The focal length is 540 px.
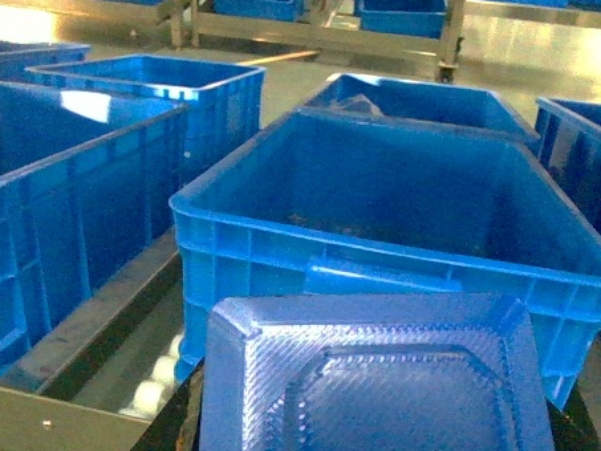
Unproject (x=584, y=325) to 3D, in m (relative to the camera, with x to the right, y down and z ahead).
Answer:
(0.192, 0.068, 0.352)

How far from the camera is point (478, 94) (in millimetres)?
1147

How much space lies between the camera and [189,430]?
69 mm

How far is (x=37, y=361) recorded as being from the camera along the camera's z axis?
457 mm

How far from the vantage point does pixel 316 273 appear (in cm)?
36.0

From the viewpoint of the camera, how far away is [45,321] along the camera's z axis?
48.5 centimetres

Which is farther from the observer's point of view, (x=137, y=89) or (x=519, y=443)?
(x=137, y=89)

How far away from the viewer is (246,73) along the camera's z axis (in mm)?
1120

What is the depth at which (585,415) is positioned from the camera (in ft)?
1.476

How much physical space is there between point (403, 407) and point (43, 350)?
0.480 metres

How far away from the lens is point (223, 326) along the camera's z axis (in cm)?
6.7

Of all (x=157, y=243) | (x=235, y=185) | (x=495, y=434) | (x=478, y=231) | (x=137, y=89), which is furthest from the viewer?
(x=137, y=89)

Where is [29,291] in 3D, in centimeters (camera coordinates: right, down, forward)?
(-23.2, 5.7, 46.0)

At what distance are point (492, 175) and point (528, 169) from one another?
0.402 feet

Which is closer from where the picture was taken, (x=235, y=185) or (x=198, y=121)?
(x=235, y=185)

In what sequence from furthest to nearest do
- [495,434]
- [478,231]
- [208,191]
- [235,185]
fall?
[478,231]
[235,185]
[208,191]
[495,434]

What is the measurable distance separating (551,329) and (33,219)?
1.349 feet

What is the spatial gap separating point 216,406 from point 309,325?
0.016 metres

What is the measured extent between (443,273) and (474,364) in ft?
0.969

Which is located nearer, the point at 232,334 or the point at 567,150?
the point at 232,334

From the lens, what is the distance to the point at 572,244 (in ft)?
1.420

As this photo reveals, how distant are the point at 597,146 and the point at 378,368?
842 mm

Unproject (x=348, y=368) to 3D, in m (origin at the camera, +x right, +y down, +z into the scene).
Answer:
(0.006, 0.017, 0.064)
